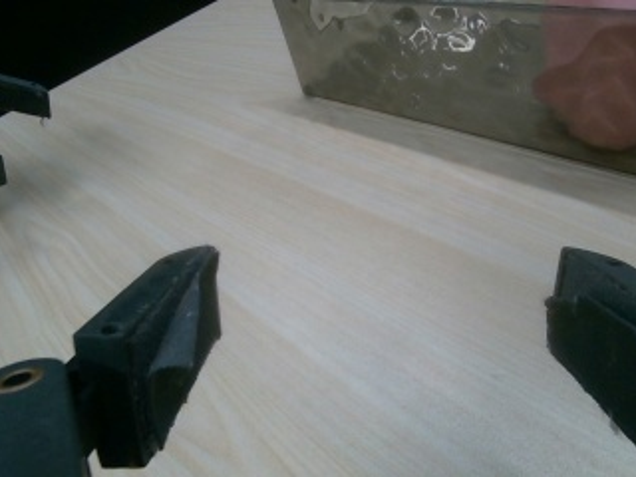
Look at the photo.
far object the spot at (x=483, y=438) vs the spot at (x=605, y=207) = spot at (x=605, y=207)
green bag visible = N
